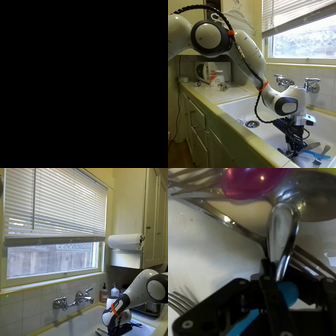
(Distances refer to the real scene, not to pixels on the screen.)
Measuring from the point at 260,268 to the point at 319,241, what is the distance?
61mm

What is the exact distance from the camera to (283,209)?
0.460 ft

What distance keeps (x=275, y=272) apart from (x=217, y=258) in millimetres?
60

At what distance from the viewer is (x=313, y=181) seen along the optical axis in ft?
0.451

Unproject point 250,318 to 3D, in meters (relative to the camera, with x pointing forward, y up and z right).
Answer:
(0.124, -0.048, -0.001)

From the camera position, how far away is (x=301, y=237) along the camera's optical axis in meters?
0.163

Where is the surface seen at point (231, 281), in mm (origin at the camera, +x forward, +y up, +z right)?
(121, -21, -15)

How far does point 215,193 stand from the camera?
143mm

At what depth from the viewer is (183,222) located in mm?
156

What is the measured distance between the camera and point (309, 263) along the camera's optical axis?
0.565ft

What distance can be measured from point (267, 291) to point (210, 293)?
0.097 meters

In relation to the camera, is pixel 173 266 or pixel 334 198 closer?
pixel 334 198

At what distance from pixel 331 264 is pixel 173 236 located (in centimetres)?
15.5

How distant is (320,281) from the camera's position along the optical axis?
12.4 cm

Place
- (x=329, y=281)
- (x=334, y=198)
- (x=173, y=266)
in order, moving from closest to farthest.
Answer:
1. (x=329, y=281)
2. (x=334, y=198)
3. (x=173, y=266)

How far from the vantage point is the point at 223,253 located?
16.7 cm

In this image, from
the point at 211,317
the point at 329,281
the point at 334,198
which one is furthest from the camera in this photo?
the point at 334,198

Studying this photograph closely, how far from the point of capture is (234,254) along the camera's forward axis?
0.547 feet

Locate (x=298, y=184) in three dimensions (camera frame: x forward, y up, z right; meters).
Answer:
(0.138, 0.054, 0.037)

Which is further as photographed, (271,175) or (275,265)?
(275,265)

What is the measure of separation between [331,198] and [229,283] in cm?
10.6

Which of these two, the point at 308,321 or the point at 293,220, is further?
the point at 293,220

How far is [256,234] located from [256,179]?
0.049 m
